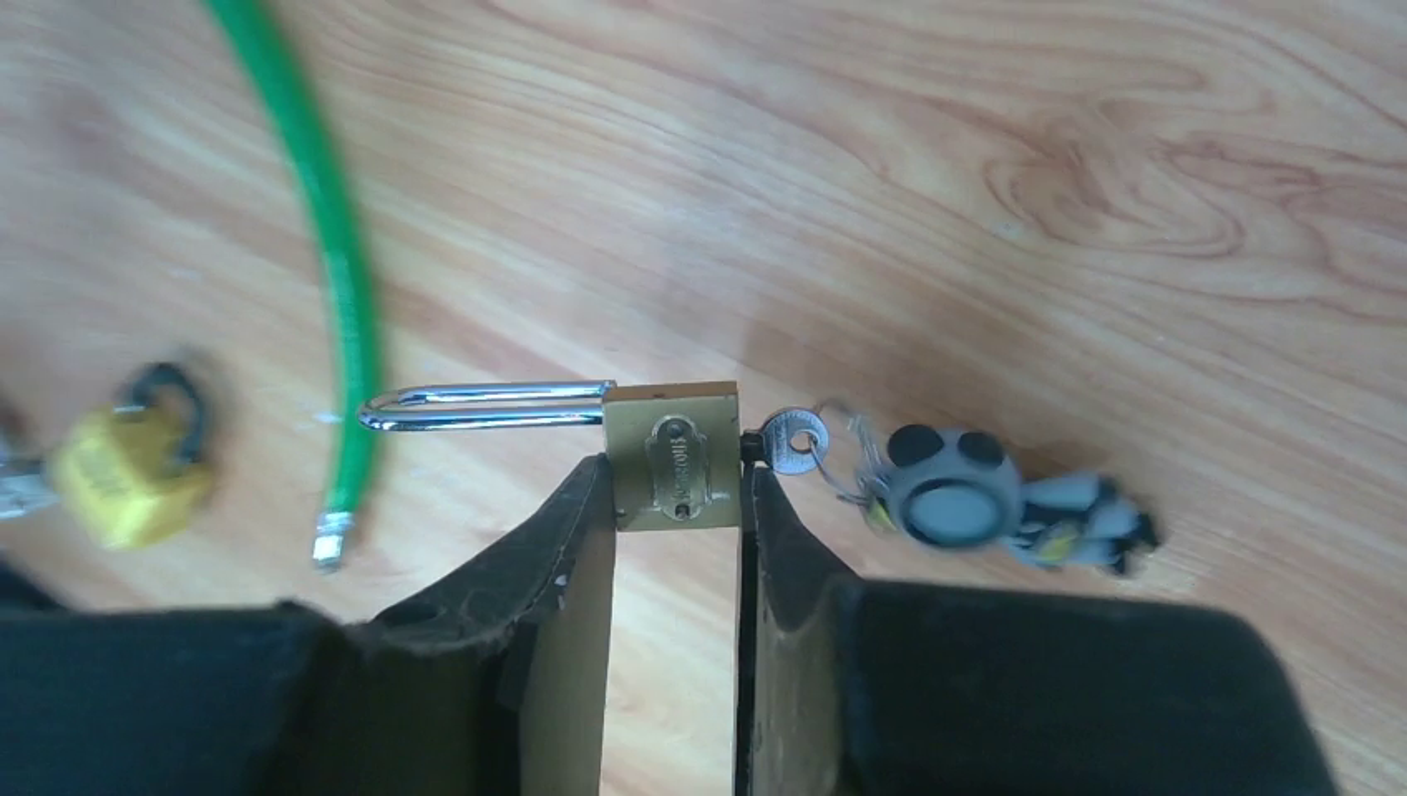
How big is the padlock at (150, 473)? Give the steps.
True size ≈ 5.3 cm
Endpoints: (99, 407), (188, 521)
Size in the image = sqrt((188 - 99)^2 + (521 - 407)^2) = 145 px
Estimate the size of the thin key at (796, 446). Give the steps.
True size ≈ 1.4 cm
Endpoints: (790, 407), (801, 473)
Size in the image = sqrt((801 - 790)^2 + (473 - 407)^2) = 67 px
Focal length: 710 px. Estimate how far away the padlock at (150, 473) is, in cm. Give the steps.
Distance from the camera = focal length * true size / size in the image = 710 * 5.3 / 145 = 26.0 cm
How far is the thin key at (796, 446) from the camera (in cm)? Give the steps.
Distance from the camera = focal length * true size / size in the image = 710 * 1.4 / 67 = 14.8 cm
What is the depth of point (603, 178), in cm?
17.0
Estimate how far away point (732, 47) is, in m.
0.148
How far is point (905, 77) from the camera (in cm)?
13.8
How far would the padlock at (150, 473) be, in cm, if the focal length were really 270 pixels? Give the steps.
Distance from the camera = focal length * true size / size in the image = 270 * 5.3 / 145 = 9.9 cm
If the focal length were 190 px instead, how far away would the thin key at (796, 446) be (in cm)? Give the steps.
Distance from the camera = focal length * true size / size in the image = 190 * 1.4 / 67 = 4.0 cm
